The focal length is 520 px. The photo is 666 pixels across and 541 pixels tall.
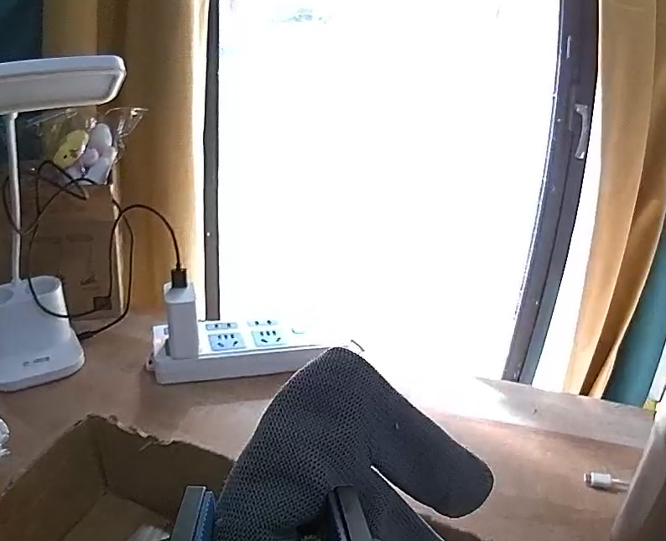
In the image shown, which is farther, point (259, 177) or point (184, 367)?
point (259, 177)

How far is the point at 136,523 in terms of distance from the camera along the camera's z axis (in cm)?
28.2

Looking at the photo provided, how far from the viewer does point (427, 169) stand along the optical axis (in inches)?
48.83

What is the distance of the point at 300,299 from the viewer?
141.8cm

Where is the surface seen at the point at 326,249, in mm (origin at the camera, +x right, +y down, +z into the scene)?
(-16, -55, 1356)

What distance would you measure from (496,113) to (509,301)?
479mm

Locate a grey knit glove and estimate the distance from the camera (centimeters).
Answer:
[343,455], 12.0 centimeters

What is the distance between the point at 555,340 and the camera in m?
1.261

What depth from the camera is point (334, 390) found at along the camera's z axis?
127 millimetres

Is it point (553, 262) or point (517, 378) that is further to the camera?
point (517, 378)

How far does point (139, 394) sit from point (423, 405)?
256mm

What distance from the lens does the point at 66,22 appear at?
1.696 ft

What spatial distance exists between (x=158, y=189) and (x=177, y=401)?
28.4 centimetres

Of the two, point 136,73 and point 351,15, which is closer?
point 136,73

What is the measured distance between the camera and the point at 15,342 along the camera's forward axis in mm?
434

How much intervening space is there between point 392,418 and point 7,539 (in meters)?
0.238

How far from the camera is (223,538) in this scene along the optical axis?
103mm

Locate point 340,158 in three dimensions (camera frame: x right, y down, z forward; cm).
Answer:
(2.3, -27.6, 126.1)
